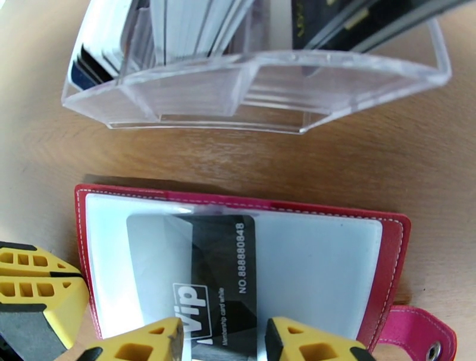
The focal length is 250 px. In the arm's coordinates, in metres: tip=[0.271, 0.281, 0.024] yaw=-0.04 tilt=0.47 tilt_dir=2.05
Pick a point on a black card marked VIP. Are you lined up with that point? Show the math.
Black card marked VIP: pixel (220, 267)
Going straight down, the gripper lands at: (243, 314)
Offset right in the image: about -0.009 m
Offset up in the image: about 0.022 m
Image right, in the arm's axes = (cos(yaw), sin(yaw)) = (cos(-0.04), sin(-0.04)) = (0.999, -0.040)
Image up, in the arm's axes = (-sin(yaw), cos(yaw)) = (0.040, 0.999)
Move = offset right * image right + offset up * image up = -0.009 * (0.999, -0.040) + 0.022 * (0.040, 0.999) = (-0.008, 0.022) m
New position = tip + move = (0.271, 0.281) + (-0.008, 0.022) = (0.263, 0.303) m
Length of the move = sqrt((-0.008)^2 + 0.022^2) = 0.023 m
Lined up (within 0.02 m)? 0.023 >= 0.02, so no
